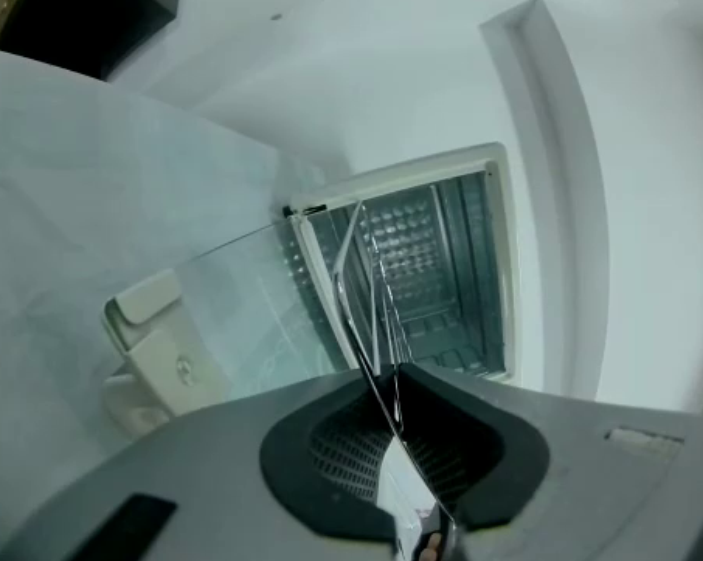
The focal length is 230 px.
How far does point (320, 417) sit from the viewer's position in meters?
0.069

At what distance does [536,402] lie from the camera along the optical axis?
0.057 meters

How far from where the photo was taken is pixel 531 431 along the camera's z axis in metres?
0.048

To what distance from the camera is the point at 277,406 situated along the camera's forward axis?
74 mm

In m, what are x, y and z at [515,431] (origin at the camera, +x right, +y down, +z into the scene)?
(0.042, 0.043, 0.050)

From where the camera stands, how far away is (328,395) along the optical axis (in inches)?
3.13

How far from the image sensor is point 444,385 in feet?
0.262

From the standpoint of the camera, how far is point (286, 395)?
3.19 inches

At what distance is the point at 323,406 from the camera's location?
0.243 ft

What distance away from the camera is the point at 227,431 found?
6.3cm
